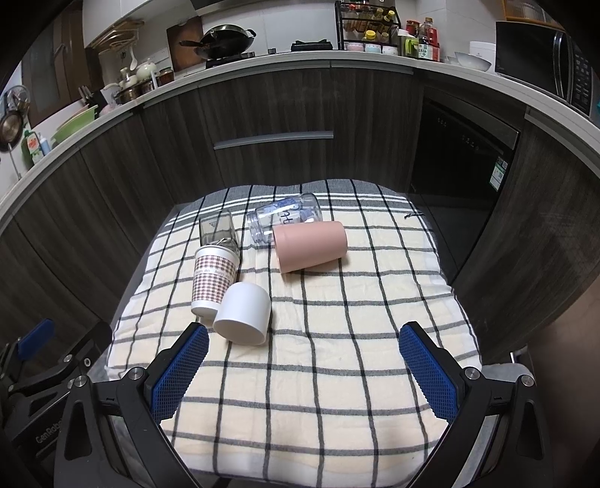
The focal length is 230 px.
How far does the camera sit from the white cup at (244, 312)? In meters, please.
0.260m
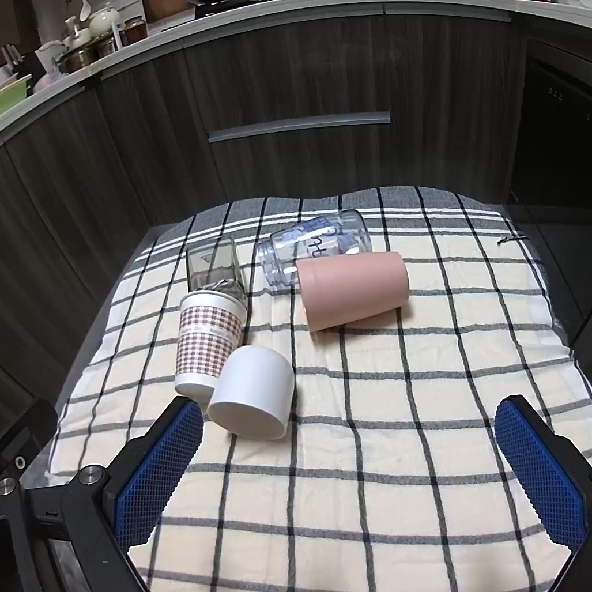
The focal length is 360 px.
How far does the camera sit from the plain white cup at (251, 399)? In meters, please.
0.259m
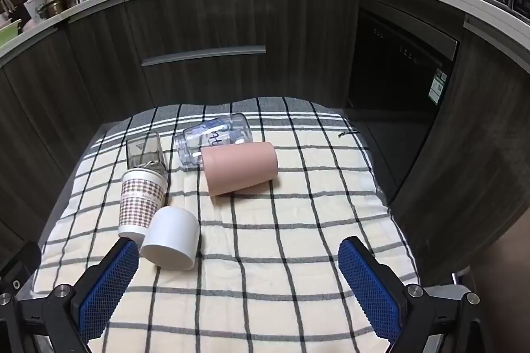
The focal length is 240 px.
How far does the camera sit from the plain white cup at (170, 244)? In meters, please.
0.257m
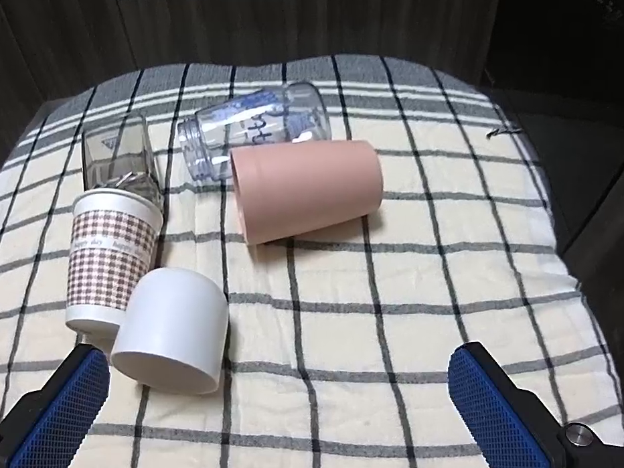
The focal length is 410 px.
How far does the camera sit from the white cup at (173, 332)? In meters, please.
0.222m
